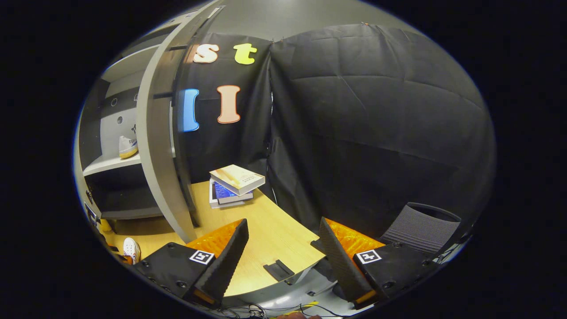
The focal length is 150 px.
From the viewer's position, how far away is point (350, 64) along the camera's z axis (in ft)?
1.54

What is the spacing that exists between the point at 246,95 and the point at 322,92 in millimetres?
532

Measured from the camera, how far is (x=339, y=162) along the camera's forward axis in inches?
26.73

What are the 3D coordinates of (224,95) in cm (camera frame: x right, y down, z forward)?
(-38.2, -48.2, 75.4)

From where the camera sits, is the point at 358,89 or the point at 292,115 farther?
the point at 292,115

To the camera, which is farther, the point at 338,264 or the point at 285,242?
the point at 285,242

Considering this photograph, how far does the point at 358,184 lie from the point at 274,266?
0.55 m

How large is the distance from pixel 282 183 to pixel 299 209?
0.827 ft

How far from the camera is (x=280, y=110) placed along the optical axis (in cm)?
91.3

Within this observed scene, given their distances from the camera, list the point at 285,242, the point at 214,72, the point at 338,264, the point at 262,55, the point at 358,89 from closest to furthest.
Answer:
the point at 338,264, the point at 285,242, the point at 358,89, the point at 214,72, the point at 262,55

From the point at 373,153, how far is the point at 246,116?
0.83m

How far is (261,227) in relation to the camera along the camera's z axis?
1.573 ft

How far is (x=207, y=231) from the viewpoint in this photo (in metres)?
0.40

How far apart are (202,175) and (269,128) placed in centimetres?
60.5

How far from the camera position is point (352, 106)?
0.55 meters

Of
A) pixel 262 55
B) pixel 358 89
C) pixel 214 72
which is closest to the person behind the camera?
pixel 358 89

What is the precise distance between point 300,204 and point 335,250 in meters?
0.94

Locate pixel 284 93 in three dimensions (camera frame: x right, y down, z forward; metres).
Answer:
(-0.002, -0.527, 0.847)

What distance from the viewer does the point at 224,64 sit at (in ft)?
2.22

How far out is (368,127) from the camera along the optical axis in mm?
521

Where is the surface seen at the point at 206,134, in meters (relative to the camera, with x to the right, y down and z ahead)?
(-0.469, -0.189, 0.746)

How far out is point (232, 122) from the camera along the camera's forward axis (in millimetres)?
856

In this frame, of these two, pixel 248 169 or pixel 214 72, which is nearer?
pixel 214 72
